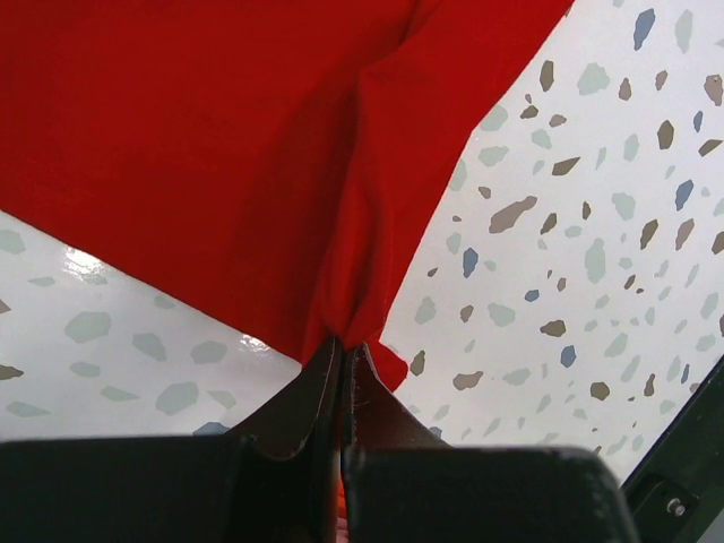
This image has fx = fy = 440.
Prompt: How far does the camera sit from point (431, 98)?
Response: That's 7.5 in.

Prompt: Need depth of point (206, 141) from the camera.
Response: Roughly 6.8 in.

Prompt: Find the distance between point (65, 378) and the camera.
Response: It's 7.3 in away.

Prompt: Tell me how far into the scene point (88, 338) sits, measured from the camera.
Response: 7.3 in, roughly.

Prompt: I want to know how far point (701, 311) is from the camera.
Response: Estimated at 12.1 in.

